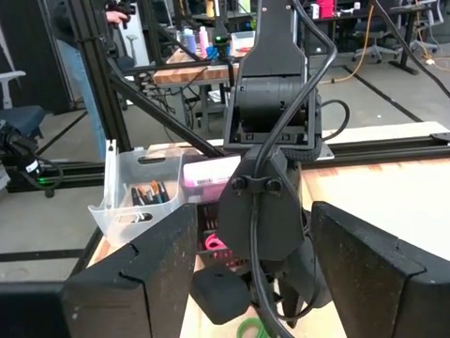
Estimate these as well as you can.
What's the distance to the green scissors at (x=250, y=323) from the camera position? 0.366 meters
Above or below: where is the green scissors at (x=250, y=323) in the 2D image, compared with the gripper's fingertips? below
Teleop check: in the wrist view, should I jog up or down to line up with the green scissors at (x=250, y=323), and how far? 0.250 meters down
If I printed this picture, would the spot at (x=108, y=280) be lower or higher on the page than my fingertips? lower
